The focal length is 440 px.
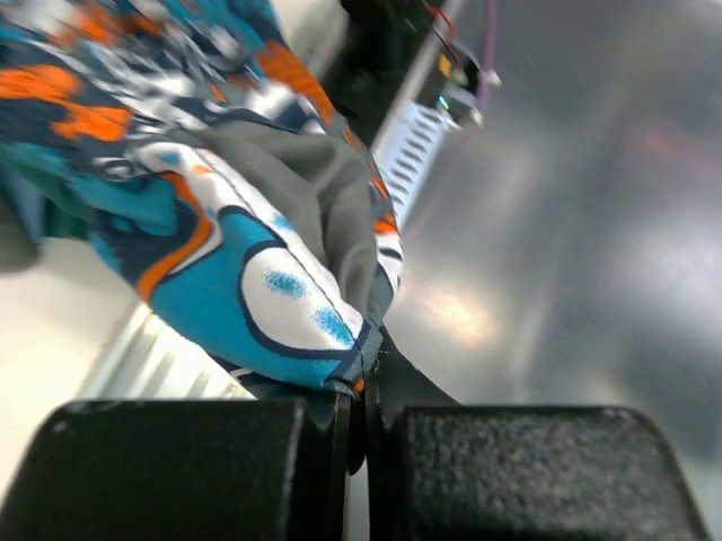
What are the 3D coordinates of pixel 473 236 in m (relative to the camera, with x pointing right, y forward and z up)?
(0.096, 0.374, 0.031)

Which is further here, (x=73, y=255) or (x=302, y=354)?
(x=73, y=255)

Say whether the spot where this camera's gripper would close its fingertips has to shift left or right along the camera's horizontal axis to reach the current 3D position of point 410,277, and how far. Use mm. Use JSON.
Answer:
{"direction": "right", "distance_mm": 43}

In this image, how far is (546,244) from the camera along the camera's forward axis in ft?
1.246

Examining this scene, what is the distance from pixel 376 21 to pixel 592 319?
0.295m

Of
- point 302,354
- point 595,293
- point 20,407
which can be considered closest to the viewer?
point 302,354

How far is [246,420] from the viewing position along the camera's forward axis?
0.035m

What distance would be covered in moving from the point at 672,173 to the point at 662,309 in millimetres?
133

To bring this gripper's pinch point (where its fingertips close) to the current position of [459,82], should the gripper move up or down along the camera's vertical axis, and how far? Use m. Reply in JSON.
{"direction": "up", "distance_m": 0.194}

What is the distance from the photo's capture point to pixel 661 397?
36.0cm

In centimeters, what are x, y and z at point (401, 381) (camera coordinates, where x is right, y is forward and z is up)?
(0.8, 9.0, -2.2)

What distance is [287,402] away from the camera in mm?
37

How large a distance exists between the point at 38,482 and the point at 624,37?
564mm

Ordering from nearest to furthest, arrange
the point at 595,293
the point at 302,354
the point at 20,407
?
1. the point at 302,354
2. the point at 20,407
3. the point at 595,293

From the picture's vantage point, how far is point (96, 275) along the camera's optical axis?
32.7cm

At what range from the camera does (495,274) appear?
36.8 cm

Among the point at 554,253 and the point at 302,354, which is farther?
the point at 554,253

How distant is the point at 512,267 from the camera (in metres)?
0.372

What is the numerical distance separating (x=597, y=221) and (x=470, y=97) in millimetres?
159

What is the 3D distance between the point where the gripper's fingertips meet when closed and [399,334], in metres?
0.203

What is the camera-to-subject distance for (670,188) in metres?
0.405

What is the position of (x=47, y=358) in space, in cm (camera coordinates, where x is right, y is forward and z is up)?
(-21.7, 30.9, -6.0)

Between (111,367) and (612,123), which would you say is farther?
(612,123)

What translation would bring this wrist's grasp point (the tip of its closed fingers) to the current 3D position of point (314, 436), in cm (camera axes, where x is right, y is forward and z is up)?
(-0.3, -10.5, 0.1)

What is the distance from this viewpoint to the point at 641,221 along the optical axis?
1.293ft

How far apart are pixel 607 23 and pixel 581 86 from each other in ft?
0.286
